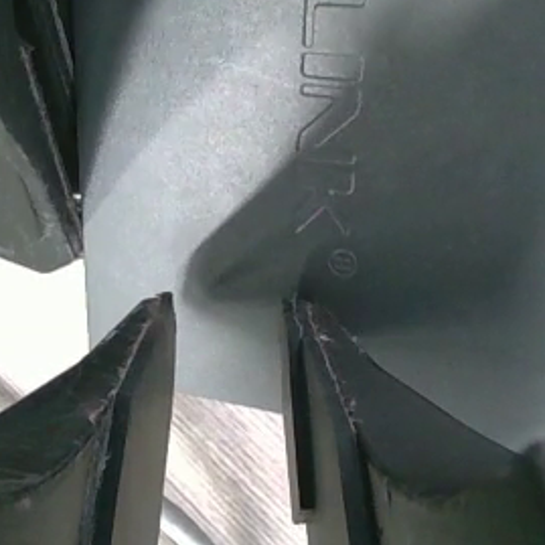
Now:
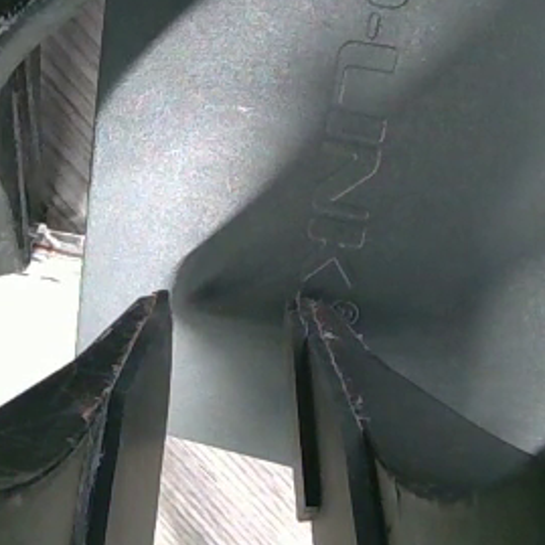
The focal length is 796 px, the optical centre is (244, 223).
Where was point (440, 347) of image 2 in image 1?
[448, 291]
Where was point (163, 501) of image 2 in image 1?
[196, 453]
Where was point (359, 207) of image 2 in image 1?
[354, 149]
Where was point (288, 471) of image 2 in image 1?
hidden
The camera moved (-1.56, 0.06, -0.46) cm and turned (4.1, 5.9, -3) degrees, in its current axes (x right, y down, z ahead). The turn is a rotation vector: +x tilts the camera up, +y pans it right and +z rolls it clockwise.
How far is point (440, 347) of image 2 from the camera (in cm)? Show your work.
In image 1: (448, 291)
Lens distortion: small
Without the rotation = (448, 291) rotated by (-4.1, -5.9, 3) degrees = (359, 355)
Shift in x = 359 − 440 = -81 px
Pixels from centre = 359 − 244 = 115 px
Depth = (focal length × move right − pixels from centre × move ahead) / shift = (796 × (-1.56) − 115 × (-0.46)) / (-81) = (-1241.76 − (-52.9)) / (-81) = -1188.86 / (-81) = 14.7 cm
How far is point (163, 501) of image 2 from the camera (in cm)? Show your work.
In image 1: (196, 453)
Lens distortion: small
Without the rotation = (196, 453) rotated by (-4.1, -5.9, 3) degrees = (97, 514)
Shift in x = 97 − 163 = -66 px
Pixels from centre = 97 − 244 = -147 px
Depth = (focal length × move right − pixels from centre × move ahead) / shift = (796 × (-1.56) − (-147) × (-0.46)) / (-66) = (-1241.76 − 67.62) / (-66) = -1309.38 / (-66) = 19.8 cm
